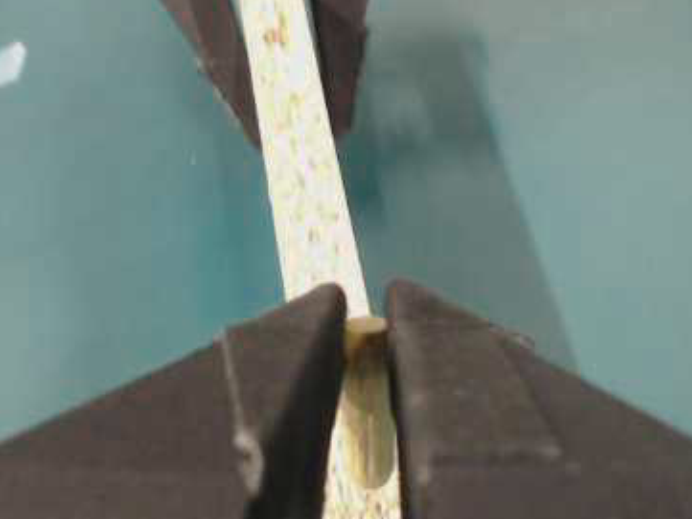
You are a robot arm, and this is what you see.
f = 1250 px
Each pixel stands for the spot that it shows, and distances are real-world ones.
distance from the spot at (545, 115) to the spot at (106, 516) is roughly 283mm
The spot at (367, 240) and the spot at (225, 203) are 45mm apart.
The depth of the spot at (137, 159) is 366mm.
